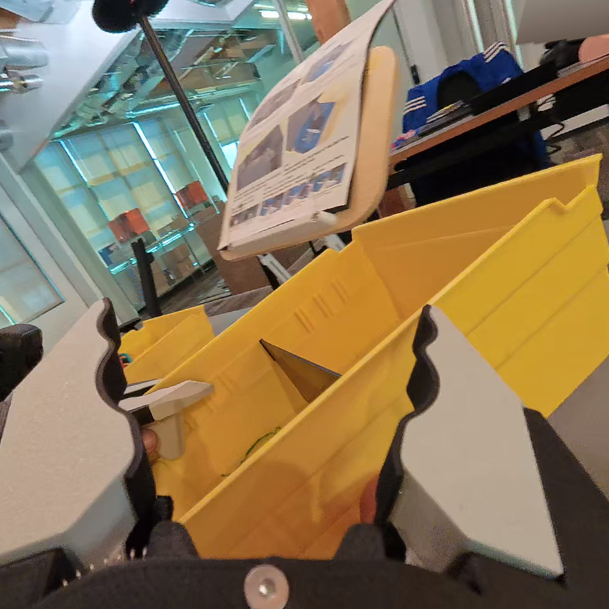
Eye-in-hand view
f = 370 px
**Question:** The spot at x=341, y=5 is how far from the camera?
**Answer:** 245.8 cm.

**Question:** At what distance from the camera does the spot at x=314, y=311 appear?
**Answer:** 35.5 cm.

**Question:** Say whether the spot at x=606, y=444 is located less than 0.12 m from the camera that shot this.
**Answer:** No.

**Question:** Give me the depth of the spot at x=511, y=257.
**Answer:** 17.7 cm.

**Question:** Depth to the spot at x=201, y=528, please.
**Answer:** 12.6 cm.

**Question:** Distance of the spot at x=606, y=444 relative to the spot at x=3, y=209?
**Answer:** 616.6 cm.

